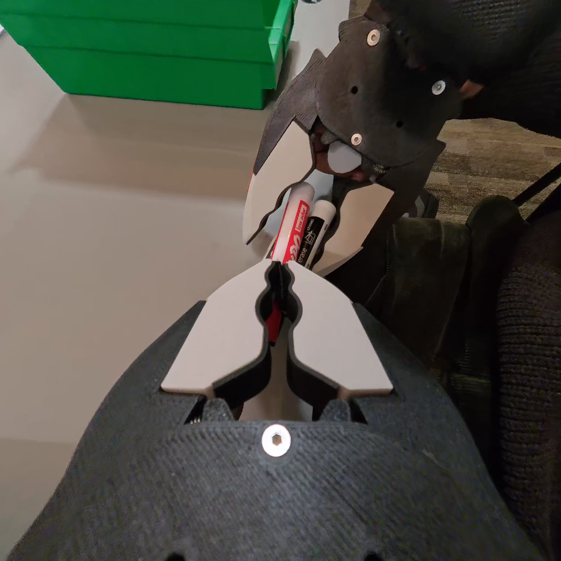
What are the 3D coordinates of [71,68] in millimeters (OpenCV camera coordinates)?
(-244, -248, 275)

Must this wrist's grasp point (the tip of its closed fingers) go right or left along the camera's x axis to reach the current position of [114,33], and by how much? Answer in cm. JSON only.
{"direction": "left", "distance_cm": 16.3}

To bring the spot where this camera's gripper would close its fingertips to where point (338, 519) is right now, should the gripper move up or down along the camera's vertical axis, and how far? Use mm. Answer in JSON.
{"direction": "down", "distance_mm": 50}

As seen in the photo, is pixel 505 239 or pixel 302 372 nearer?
pixel 302 372

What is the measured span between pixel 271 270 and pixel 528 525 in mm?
212

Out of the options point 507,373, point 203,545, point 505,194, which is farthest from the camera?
point 505,194

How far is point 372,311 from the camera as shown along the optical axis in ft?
0.864

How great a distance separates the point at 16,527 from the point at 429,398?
25.4cm

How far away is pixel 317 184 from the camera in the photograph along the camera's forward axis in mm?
247

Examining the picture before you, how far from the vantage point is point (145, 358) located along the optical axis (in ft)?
0.237

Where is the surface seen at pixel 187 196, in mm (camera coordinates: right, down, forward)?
(-96, -86, 243)

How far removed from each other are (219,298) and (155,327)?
127mm

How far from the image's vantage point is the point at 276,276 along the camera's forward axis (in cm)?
12.8

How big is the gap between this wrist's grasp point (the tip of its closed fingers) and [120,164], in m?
0.243

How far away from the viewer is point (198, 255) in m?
0.218

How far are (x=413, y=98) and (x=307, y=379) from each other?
0.148m

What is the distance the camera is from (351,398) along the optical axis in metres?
0.063

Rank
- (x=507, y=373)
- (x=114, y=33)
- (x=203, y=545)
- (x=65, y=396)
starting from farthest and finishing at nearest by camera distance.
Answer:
(x=114, y=33) → (x=65, y=396) → (x=507, y=373) → (x=203, y=545)

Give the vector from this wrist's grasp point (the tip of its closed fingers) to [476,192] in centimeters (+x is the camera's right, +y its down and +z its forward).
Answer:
(93.2, -41.0, 97.2)

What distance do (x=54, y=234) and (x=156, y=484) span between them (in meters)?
0.281

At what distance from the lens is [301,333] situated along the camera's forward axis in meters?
0.081

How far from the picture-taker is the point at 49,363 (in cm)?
18.4

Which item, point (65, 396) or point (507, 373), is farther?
point (65, 396)

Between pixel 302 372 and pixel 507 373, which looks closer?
pixel 302 372

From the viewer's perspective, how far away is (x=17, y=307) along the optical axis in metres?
0.201

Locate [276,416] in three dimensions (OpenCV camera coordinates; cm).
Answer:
(-0.3, 9.7, 16.8)

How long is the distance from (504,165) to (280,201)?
1.581 m
